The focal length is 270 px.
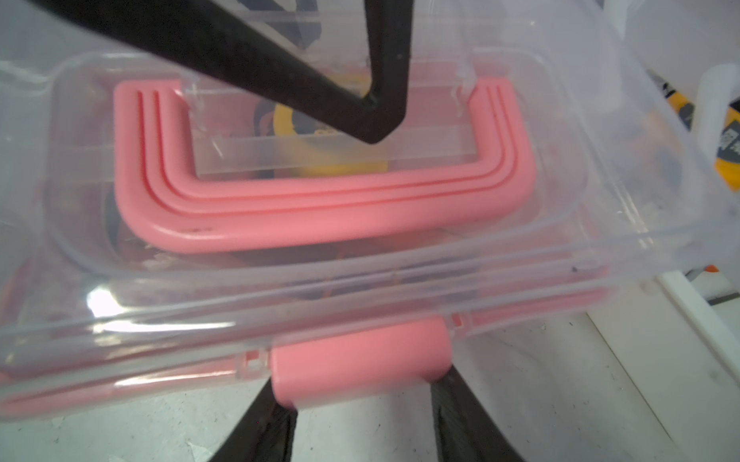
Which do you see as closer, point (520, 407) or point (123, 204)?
point (123, 204)

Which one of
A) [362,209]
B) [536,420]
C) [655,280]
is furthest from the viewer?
[536,420]

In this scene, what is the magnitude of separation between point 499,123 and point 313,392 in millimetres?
95

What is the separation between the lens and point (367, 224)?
0.252 ft

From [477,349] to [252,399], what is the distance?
148 mm

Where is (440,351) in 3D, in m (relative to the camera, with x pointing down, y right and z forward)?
(0.032, 0.020, 0.079)

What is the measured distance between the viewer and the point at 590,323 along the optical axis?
21.1 centimetres

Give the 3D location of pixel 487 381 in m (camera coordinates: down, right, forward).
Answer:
(0.093, 0.078, 0.183)

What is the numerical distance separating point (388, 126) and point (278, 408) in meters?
0.081

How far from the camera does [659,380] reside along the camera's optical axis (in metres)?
0.176

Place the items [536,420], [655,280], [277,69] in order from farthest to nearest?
1. [536,420]
2. [655,280]
3. [277,69]

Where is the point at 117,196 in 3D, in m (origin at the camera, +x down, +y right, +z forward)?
(-0.008, -0.061, 0.062)

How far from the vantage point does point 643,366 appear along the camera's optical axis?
18.2cm

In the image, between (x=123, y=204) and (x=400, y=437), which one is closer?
(x=123, y=204)

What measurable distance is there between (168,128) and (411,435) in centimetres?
18.8

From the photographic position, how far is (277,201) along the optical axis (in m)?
0.072

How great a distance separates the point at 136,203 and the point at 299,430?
0.148m

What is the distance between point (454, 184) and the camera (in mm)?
84

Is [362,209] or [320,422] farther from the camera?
[320,422]

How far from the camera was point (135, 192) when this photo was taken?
63 millimetres

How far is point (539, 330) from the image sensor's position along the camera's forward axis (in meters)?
0.202

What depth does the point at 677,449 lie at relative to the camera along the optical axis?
19.0 cm
